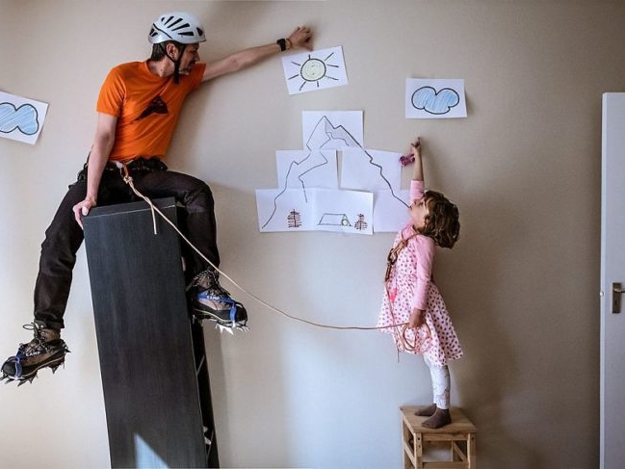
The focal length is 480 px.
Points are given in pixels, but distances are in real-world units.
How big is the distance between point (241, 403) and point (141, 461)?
1.62 feet

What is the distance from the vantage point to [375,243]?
6.93ft

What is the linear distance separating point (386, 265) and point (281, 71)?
953 millimetres

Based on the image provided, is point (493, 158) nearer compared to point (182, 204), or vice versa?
point (182, 204)

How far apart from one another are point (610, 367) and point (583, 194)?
2.49 feet

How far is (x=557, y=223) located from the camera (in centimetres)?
217

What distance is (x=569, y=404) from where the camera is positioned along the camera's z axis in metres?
2.19

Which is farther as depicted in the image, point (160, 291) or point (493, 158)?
point (493, 158)

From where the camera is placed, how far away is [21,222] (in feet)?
6.76

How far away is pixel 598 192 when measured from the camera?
2.18 meters

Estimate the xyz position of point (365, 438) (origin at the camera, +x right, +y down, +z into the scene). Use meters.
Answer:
(0.23, 0.90, 2.15)

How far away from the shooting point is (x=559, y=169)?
2.16m

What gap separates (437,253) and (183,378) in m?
1.18

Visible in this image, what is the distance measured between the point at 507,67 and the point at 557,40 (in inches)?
9.9

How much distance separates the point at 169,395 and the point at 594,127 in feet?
6.87

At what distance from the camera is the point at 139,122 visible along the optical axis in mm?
1846

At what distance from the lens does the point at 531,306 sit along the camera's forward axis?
2171 millimetres

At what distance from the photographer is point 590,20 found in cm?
215

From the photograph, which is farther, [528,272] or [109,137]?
[528,272]

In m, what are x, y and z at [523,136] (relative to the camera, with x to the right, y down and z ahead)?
(0.93, -0.43, 2.15)

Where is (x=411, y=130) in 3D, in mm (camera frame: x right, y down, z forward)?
(429, -450, 2102)
